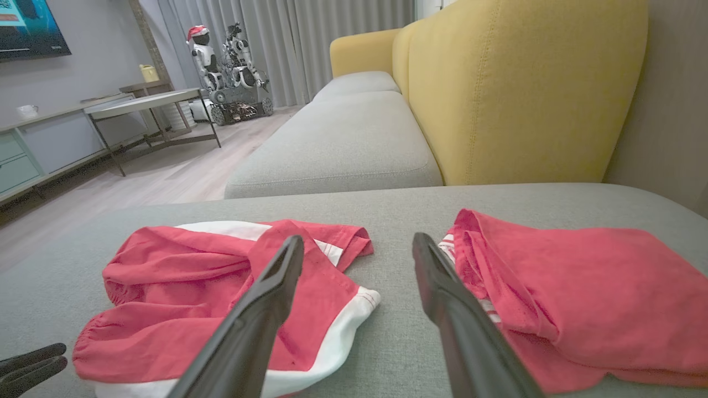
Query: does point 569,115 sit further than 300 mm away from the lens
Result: yes
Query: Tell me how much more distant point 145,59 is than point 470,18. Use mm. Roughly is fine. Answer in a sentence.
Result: The front-to-back separation from point 470,18 back to point 145,59 is 2350 mm.
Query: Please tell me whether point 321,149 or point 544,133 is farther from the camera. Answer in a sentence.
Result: Of point 321,149 and point 544,133, the one with the larger depth is point 321,149.
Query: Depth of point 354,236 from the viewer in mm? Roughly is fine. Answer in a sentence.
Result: The z-distance from the camera to point 354,236 is 308 mm.
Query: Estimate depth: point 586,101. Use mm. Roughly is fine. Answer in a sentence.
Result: Relative to the camera, point 586,101 sits at a depth of 462 mm.
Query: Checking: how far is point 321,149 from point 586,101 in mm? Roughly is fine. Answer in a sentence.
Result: A straight line from point 321,149 to point 586,101 would be 560 mm long.
